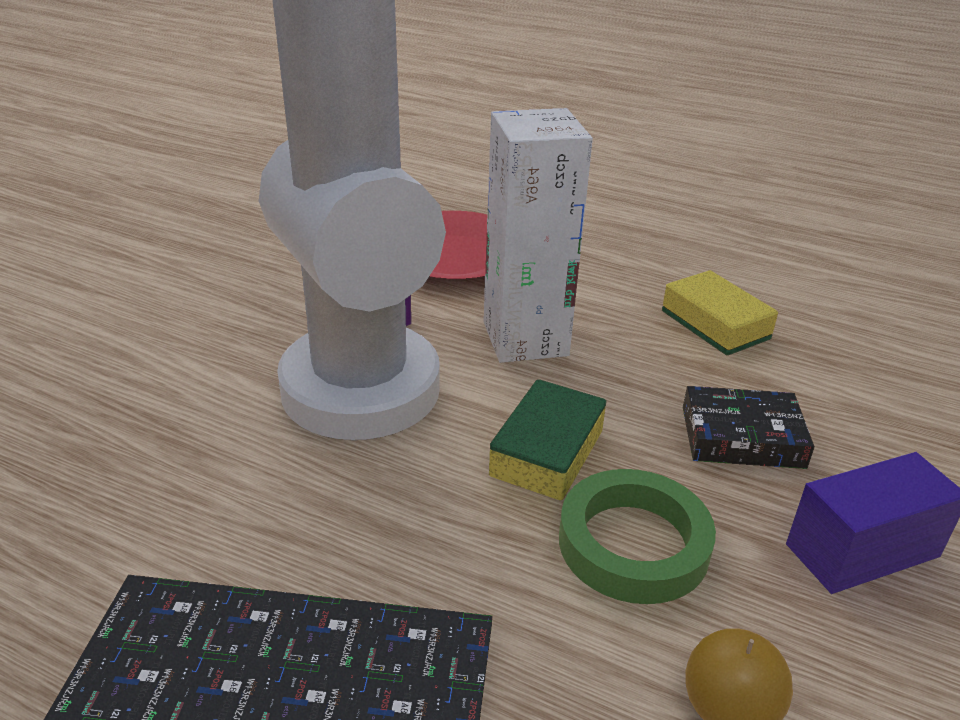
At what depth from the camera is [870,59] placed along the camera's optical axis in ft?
5.608

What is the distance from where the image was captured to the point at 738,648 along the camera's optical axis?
49.1 cm

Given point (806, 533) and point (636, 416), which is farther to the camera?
point (636, 416)

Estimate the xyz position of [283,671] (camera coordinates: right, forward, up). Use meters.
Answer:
(-0.120, 0.523, -0.189)

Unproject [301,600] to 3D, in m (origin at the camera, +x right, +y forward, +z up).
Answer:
(-0.118, 0.567, -0.159)

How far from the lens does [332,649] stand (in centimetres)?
53.6

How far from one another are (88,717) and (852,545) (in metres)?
0.484

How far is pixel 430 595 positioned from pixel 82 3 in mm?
1831

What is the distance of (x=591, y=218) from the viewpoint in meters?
1.077

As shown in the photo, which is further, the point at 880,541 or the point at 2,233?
the point at 2,233

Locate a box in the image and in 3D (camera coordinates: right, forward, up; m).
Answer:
(534,231), at (0.047, 0.739, 0.111)

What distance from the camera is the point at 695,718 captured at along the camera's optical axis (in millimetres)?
515

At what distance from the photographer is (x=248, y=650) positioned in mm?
534

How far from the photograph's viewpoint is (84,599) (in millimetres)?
574

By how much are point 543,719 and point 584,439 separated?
22.6 centimetres

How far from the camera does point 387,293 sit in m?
0.655

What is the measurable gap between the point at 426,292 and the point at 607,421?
0.270 meters

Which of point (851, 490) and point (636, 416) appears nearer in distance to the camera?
point (851, 490)

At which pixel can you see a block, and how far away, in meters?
(874,521), 0.567 meters
